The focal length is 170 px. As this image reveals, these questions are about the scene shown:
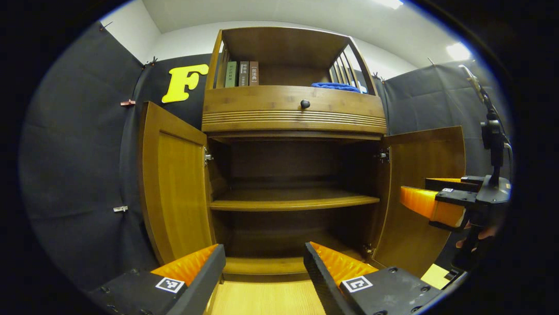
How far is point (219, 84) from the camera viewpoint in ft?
1.922

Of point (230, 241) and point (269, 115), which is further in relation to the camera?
point (230, 241)

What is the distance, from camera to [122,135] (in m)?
0.658

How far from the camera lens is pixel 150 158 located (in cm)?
15.8

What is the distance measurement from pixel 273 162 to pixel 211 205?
44.6 cm

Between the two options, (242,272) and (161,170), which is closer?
(161,170)

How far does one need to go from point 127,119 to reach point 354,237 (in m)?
1.441

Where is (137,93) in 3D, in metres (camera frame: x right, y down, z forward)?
(-0.930, -0.518, 0.723)

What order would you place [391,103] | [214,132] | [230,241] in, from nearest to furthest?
[214,132]
[230,241]
[391,103]

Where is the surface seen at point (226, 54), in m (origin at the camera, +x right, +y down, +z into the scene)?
(-0.240, -0.589, 0.642)

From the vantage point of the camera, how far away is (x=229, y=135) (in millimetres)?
441

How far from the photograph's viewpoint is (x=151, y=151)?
0.162 m

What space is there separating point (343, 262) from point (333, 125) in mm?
416

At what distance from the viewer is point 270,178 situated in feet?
2.665

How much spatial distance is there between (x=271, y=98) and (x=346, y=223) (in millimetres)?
690

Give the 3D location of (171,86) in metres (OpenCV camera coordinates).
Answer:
(-0.678, -0.538, 0.814)

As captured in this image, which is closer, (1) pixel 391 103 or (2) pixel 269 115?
(2) pixel 269 115

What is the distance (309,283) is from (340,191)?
1.457 feet

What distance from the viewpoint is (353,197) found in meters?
0.521

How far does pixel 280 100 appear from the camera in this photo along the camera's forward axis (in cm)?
44.8

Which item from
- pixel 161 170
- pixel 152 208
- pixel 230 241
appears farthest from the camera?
pixel 230 241

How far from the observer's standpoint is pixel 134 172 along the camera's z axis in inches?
27.79

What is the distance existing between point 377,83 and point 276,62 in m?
0.923
